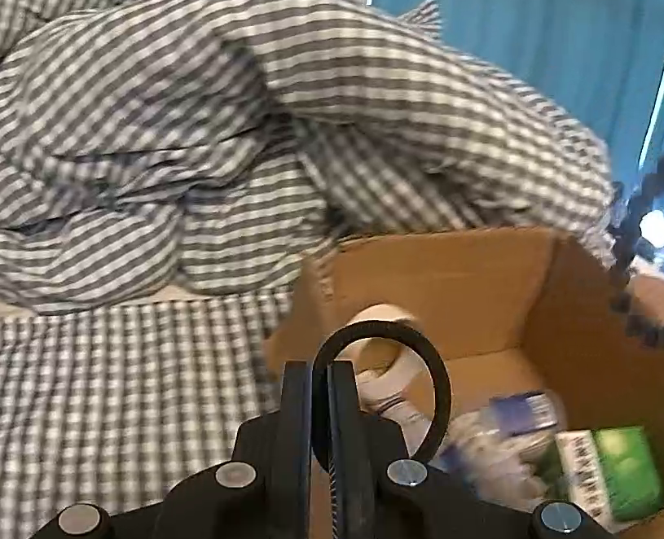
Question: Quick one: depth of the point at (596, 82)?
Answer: Approx. 1.797 m

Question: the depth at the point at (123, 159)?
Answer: Approx. 0.484 m

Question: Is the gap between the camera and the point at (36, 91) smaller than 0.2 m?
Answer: Nope

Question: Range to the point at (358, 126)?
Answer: Approx. 0.477 m

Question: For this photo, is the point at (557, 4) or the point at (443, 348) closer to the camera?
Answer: The point at (443, 348)

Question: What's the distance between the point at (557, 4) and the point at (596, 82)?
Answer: Approx. 0.426 m

